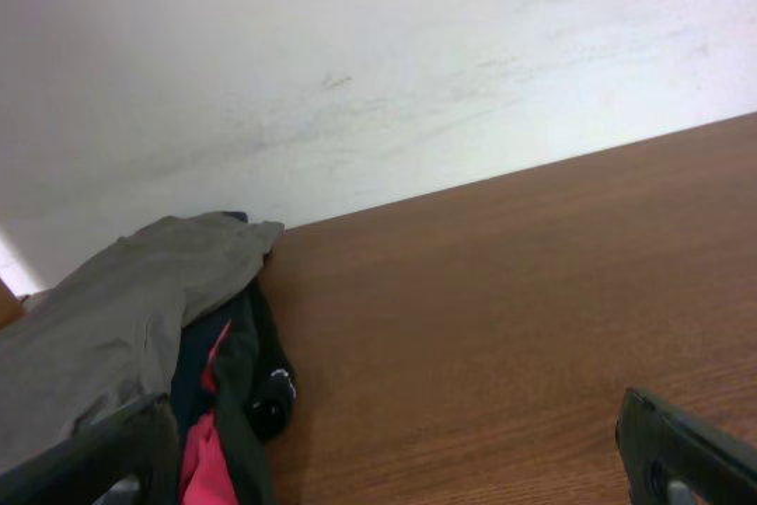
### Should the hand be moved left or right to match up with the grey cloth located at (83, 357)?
Left

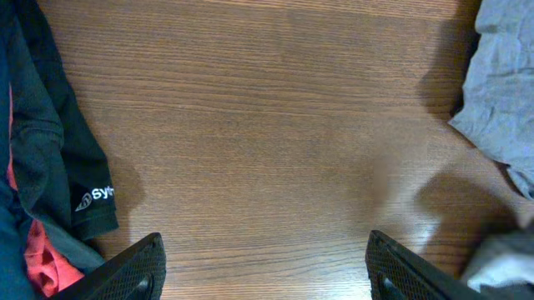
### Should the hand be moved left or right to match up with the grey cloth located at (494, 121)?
Right

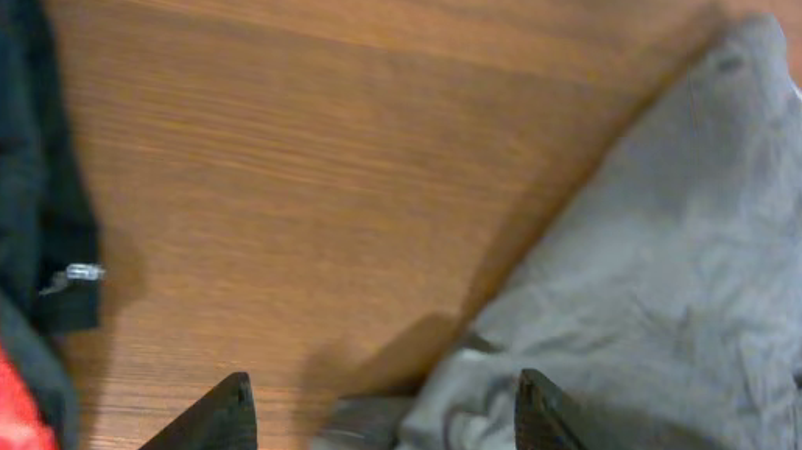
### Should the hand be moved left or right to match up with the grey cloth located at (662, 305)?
Right

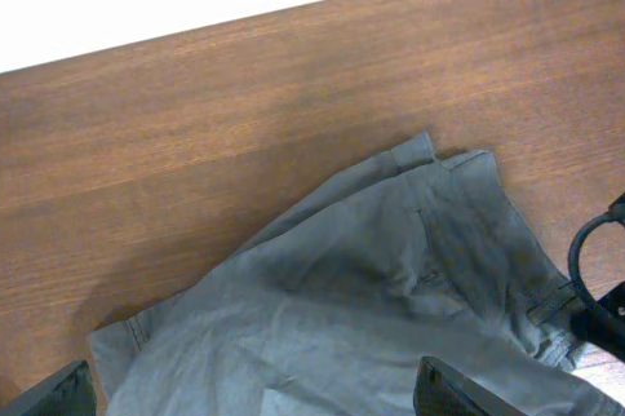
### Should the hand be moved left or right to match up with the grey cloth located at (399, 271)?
Right

